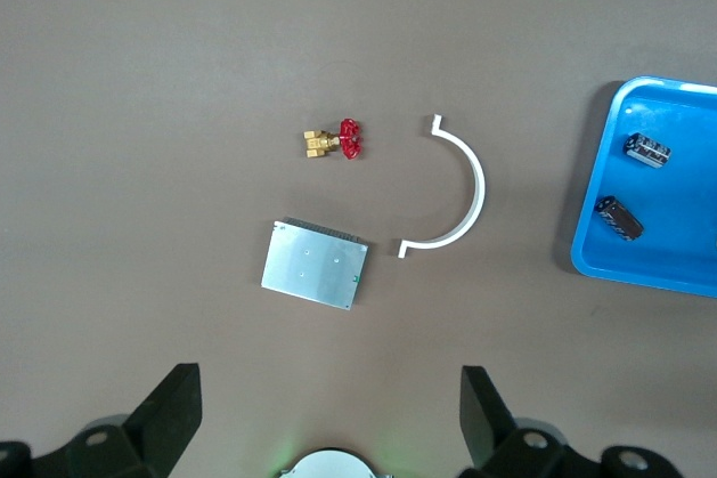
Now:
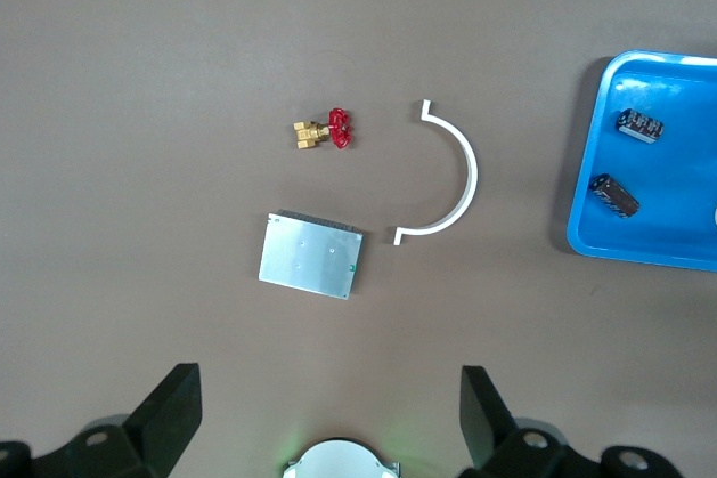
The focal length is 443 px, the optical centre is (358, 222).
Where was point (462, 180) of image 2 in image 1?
[469, 196]
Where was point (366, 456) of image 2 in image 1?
[360, 468]
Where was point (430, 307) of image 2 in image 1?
[431, 321]
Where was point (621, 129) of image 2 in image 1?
[629, 153]
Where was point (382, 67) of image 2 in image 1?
[395, 80]
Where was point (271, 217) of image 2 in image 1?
[277, 224]
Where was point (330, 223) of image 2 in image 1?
[335, 232]
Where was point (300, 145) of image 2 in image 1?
[309, 154]
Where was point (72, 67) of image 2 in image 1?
[83, 65]
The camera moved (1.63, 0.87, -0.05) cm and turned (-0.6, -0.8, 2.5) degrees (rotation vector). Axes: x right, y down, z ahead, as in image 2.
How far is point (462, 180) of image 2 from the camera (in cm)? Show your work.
In image 1: (469, 196)
Lens distortion: small
With the camera's turn undone = (469, 196) rotated by (0.6, 0.8, -2.5) degrees = (474, 186)
Parallax in x = 474 - 462 = 12 px
Pixels from centre = 474 - 358 = 116 px
Depth = (focal length × move right - pixels from centre × move ahead) / parallax = (443 × 1.63 - 116 × (-0.05)) / 12 = (722.09 - (-5.8)) / 12 = 727.89 / 12 = 60.7 cm
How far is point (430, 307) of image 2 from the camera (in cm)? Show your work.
In image 1: (431, 321)
Lens distortion: small
With the camera's turn undone = (431, 321) rotated by (0.6, 0.8, -2.5) degrees = (441, 313)
Parallax in x = 441 - 430 = 11 px
Pixels from centre = 441 - 358 = 83 px
Depth = (focal length × move right - pixels from centre × move ahead) / parallax = (443 × 1.63 - 83 × (-0.05)) / 11 = (722.09 - (-4.15)) / 11 = 726.24 / 11 = 66.0 cm
